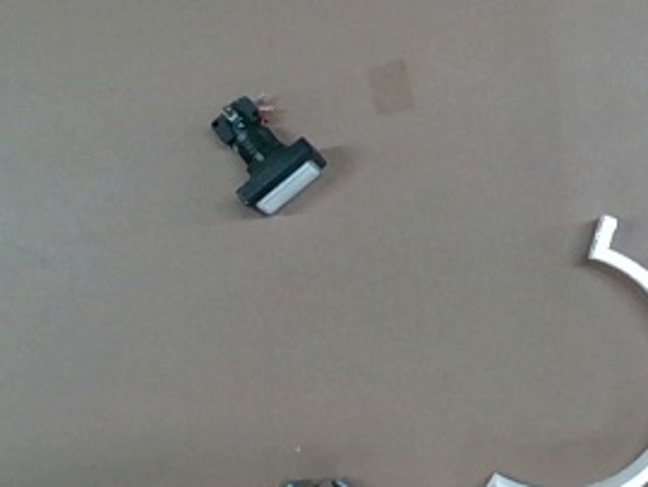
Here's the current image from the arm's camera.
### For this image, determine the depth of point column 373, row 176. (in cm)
56.4

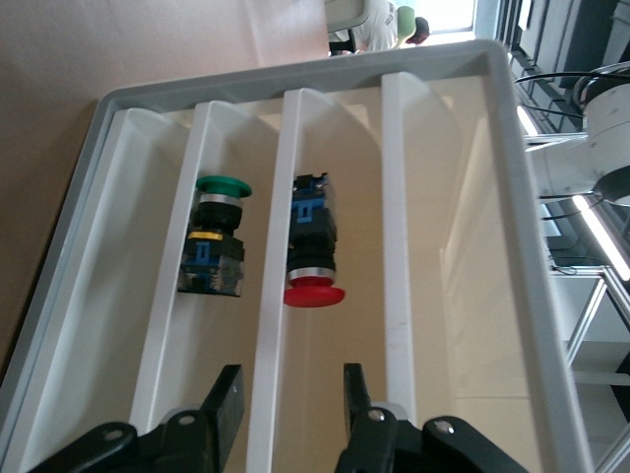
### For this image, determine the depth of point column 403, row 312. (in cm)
18.4

